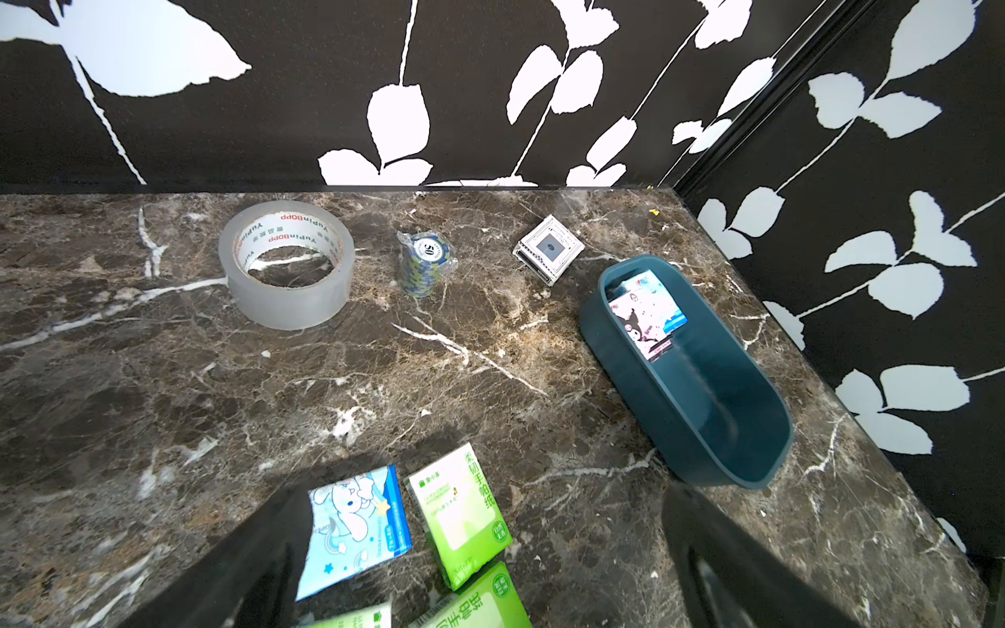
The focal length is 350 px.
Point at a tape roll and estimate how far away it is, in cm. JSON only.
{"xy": [270, 225], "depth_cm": 31.1}
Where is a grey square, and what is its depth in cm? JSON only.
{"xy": [549, 245], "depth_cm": 46.4}
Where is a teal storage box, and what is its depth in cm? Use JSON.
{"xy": [703, 400], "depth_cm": 45.0}
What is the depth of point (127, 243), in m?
0.288
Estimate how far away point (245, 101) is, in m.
0.324
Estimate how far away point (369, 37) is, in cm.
32.6
